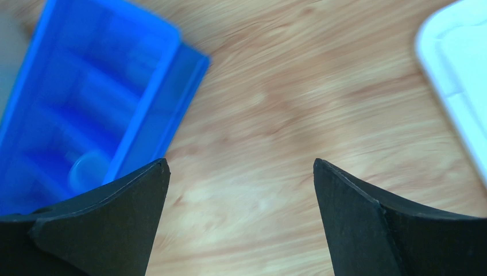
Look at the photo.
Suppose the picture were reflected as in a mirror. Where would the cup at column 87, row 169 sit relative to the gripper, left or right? right
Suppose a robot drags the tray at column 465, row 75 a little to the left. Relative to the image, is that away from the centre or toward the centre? toward the centre
